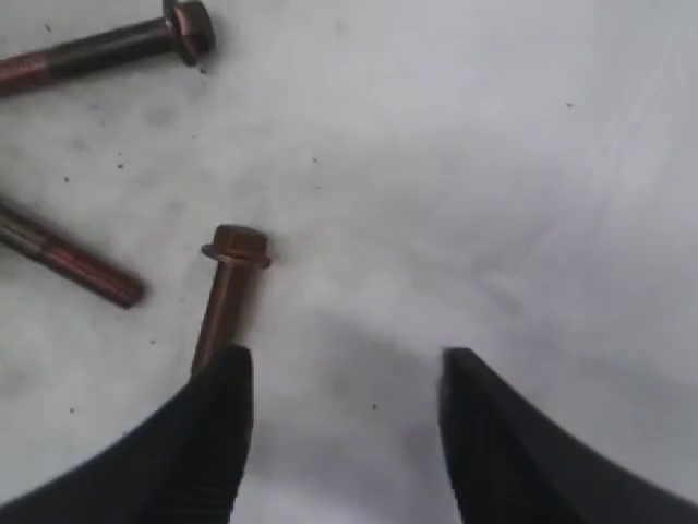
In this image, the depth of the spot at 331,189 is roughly 0.174 m.
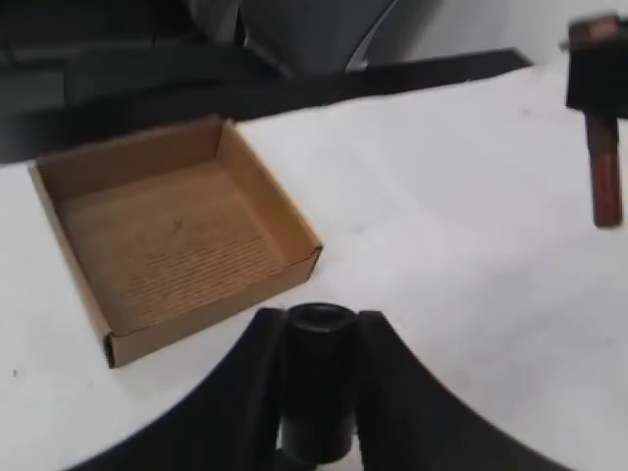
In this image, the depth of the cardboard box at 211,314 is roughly 0.328 m.
